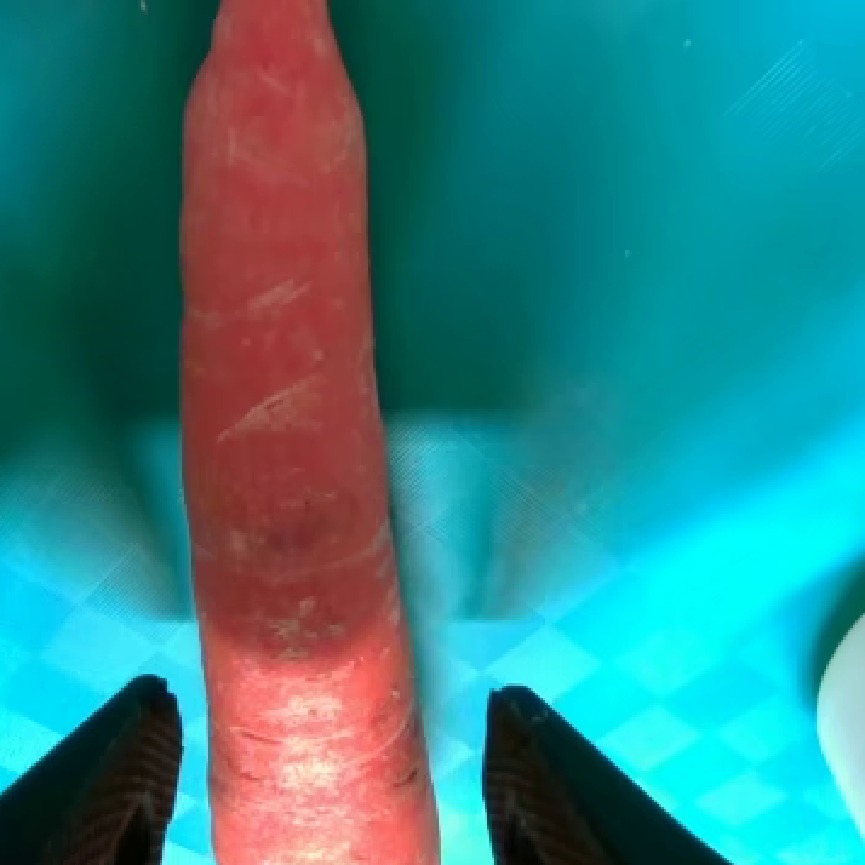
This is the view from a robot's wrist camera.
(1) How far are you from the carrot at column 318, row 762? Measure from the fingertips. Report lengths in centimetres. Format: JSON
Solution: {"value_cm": 1}
